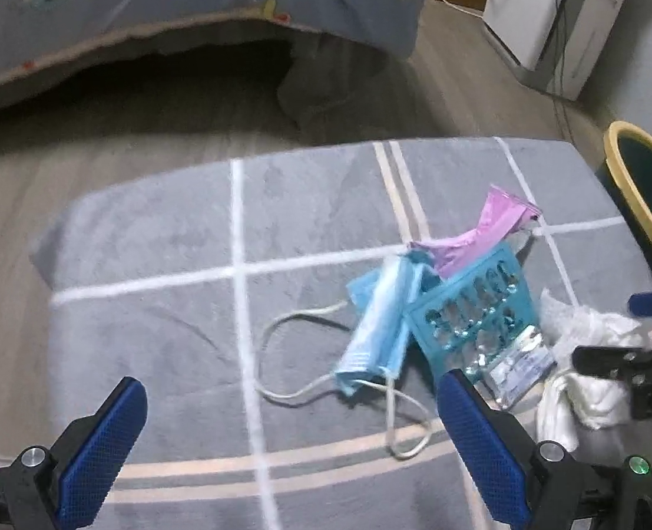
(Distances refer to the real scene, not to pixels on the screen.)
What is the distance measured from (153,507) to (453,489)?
0.552 feet

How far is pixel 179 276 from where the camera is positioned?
8.59 inches

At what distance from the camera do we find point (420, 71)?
0.783 metres

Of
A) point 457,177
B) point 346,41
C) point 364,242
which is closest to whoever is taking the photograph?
point 364,242

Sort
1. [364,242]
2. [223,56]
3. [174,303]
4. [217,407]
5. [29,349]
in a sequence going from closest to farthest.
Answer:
[217,407] → [174,303] → [364,242] → [29,349] → [223,56]

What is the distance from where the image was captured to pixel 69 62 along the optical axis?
1.640ft

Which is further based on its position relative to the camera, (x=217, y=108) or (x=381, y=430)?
(x=217, y=108)

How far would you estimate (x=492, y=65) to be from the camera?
87.3cm

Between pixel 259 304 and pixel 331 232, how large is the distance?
7.0 cm

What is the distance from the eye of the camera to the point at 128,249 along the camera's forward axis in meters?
0.223

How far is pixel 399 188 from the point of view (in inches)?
10.60

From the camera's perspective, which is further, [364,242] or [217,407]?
[364,242]

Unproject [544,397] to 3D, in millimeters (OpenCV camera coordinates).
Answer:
(142, 82, 190)

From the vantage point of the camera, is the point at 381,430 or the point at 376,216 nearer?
the point at 381,430

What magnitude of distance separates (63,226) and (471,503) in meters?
0.343

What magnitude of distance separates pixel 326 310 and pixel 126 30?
0.592 m

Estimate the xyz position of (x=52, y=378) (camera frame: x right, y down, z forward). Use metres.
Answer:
(-0.171, 0.071, 0.172)

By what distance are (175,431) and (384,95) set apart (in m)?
0.732

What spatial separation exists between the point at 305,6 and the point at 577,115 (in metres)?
0.864

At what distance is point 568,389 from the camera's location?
187 mm

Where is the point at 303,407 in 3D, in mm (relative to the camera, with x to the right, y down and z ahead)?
(-12, 77, 188)

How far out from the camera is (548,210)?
10.84 inches

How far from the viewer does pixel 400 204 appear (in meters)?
0.263
